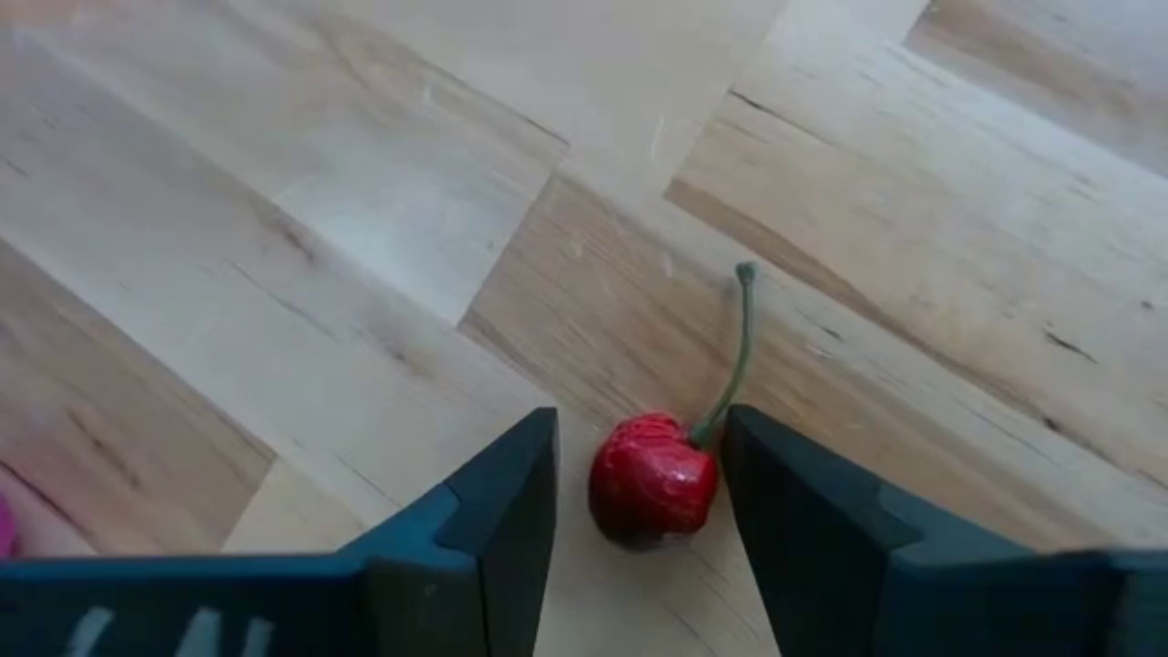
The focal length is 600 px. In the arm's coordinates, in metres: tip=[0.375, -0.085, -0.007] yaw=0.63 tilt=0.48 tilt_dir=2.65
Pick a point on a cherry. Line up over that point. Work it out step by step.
Cherry: pixel (652, 482)
Going straight down, the gripper lands at: (656, 435)
Gap right in the image ≈ 0.001 m
Gap up in the image ≈ -0.008 m
Image right, in the arm's axes = (cos(yaw), sin(yaw)) = (cos(0.63), sin(0.63)) = (0.808, 0.589)
Image up, in the arm's axes = (-sin(yaw), cos(yaw)) = (-0.589, 0.808)
Move = gap right × image right + gap up × image up = 0.001 × (0.808, 0.589) + (-0.008) × (-0.589, 0.808) = (0.006, -0.006) m
Target = tip + move = (0.375, -0.085) + (0.006, -0.006) = (0.381, -0.091) m
Distance to move = √(0.006² + (-0.006)²) = 0.008 m
Lined up already (within 0.02 m)? 0.008 < 0.02, so yes
